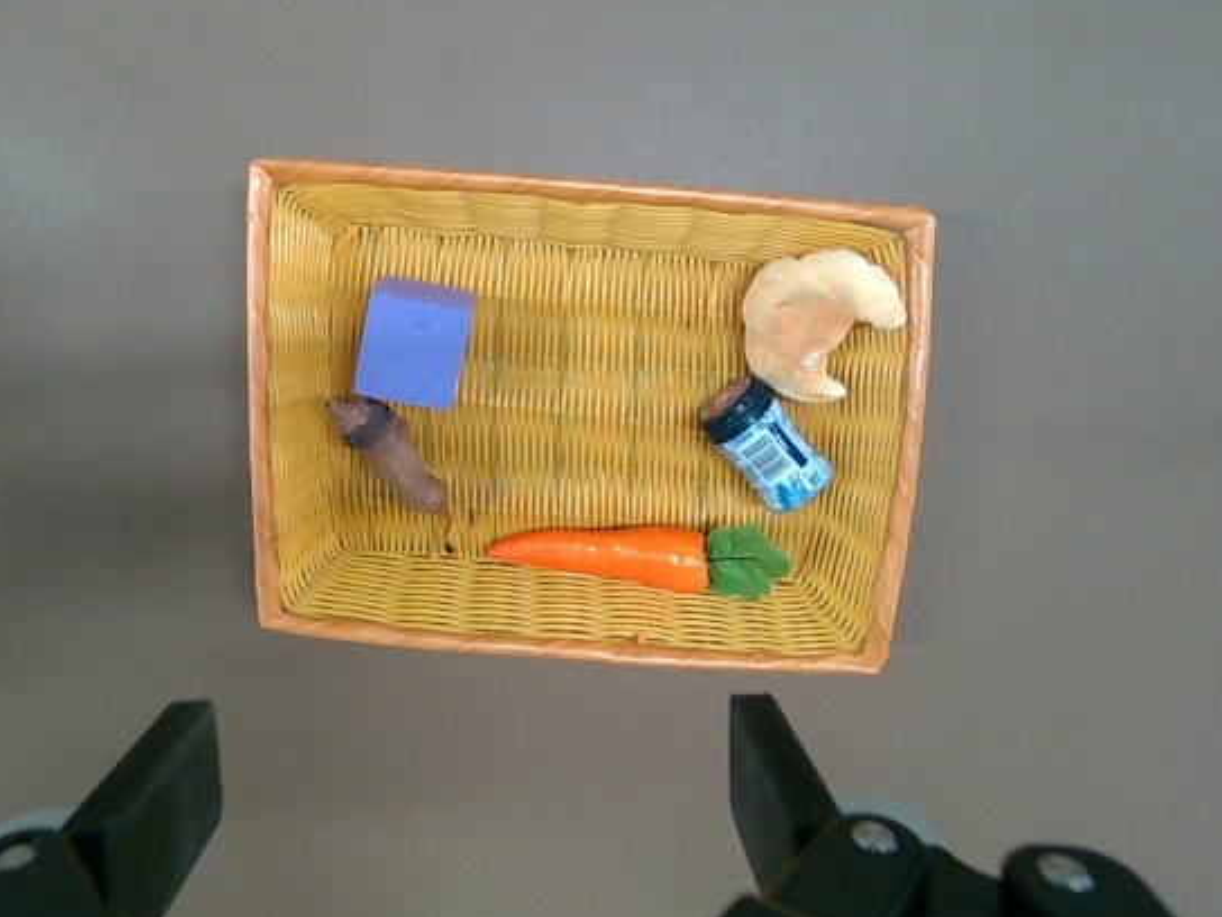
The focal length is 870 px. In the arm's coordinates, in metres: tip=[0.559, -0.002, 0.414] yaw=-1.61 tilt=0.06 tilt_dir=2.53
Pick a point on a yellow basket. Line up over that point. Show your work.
Yellow basket: pixel (607, 286)
Spot straight below the gripper: (533, 378)
Error right in the picture ≈ 0.048 m
Error up in the picture ≈ 0.059 m
Picture right, in the arm's axes = (cos(yaw), sin(yaw)) = (cos(-1.61), sin(-1.61)) = (-0.039, -0.999)
Picture up, in the arm's axes = (-sin(yaw), cos(yaw)) = (0.999, -0.039)
Move = error right * picture right + error up * picture up = 0.048 * (-0.039, -0.999) + 0.059 * (0.999, -0.039) = (0.057, -0.050) m
New position = tip + move = (0.559, -0.002) + (0.057, -0.050) = (0.616, -0.052) m
Length of the move = sqrt(0.057^2 + (-0.050)^2) = 0.076 m
Lined up to begin with (within 0.02 m)? 0.076 >= 0.02, so no
